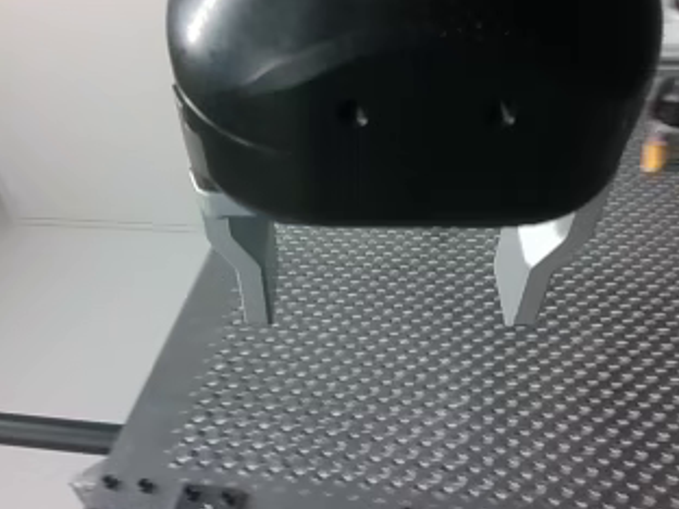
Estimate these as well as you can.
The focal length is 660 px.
The surface at (x=109, y=294) to the surface at (x=109, y=438), how far? No need to be exact. Write numbers in words. Answer: One hundred twenty centimetres.
What's the distance from my viewpoint to the surface at (x=464, y=266)? No need to be exact. Write numbers in words. Answer: Seventy-one centimetres.
Range to the surface at (x=471, y=249)? No need to be exact. Write numbers in words. Answer: Seventy-three centimetres.
If I'm looking through this camera, how far away is the surface at (x=109, y=294)? No need to be exact. Write numbers in words. Answer: One hundred seventy-four centimetres.
Give the depth of the surface at (x=109, y=438) relative to the camera. No need to be exact. Write numbers in words. Answer: Sixty centimetres.
